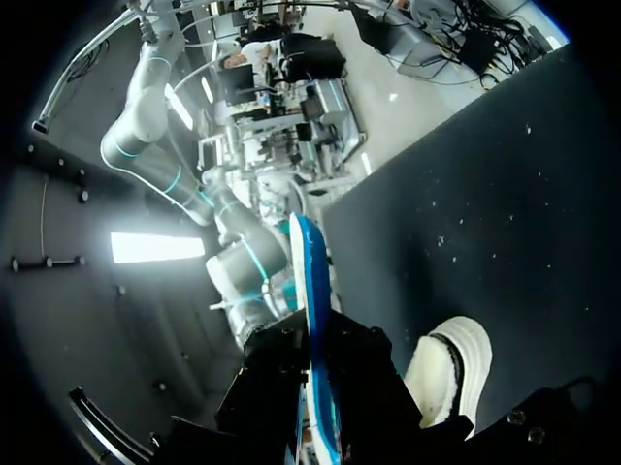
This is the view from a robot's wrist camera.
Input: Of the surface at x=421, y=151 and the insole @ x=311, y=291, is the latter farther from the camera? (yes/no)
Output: No.
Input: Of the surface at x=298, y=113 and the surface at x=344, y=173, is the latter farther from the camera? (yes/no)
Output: Yes.
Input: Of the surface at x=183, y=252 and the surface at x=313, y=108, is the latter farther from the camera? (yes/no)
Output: No.
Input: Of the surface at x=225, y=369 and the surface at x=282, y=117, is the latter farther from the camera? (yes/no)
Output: No.
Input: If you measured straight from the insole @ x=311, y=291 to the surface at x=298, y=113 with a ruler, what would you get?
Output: 7.2 ft or so.
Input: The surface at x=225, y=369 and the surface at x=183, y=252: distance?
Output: Around 8.4 ft, point to point.
